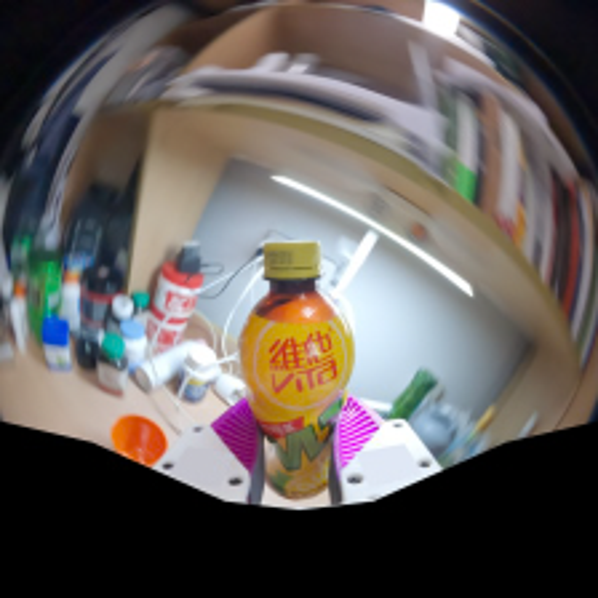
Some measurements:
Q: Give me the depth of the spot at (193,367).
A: 13.8 in.
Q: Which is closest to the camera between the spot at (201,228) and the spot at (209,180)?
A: The spot at (209,180).
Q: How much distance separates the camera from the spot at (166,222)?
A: 15.9 in.
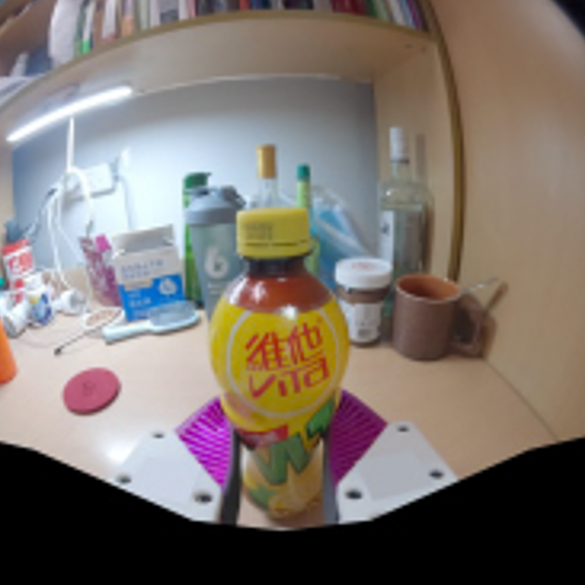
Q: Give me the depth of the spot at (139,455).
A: 2.9 in.
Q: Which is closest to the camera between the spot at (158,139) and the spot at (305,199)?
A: The spot at (305,199).
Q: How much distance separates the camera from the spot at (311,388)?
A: 3.3 in.
